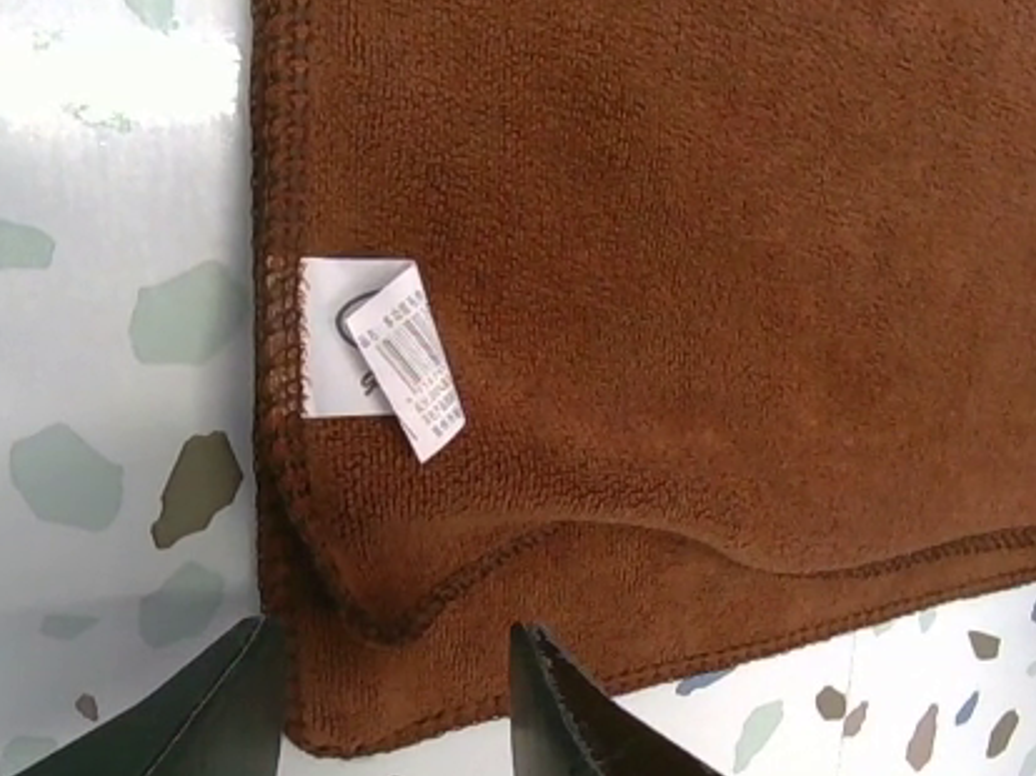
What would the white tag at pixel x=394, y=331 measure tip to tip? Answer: Approximately 3cm.
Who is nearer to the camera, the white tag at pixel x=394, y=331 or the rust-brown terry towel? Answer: The white tag.
